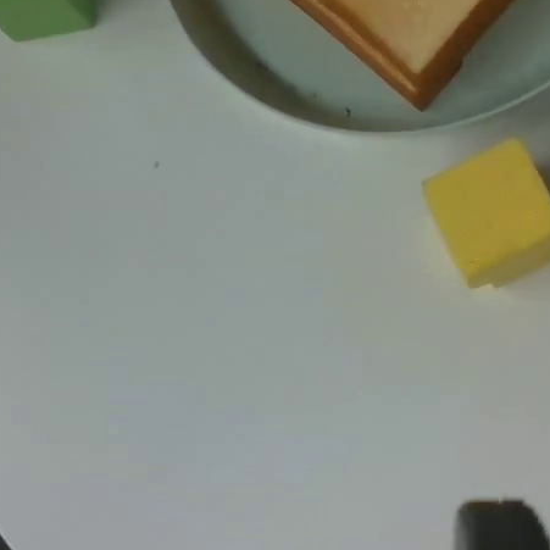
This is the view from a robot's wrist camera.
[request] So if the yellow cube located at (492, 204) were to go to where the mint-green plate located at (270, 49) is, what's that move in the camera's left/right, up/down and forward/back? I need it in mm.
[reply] 71mm left, then 65mm up, then 65mm forward
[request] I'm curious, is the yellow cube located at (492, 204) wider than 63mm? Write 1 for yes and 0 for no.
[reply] 0
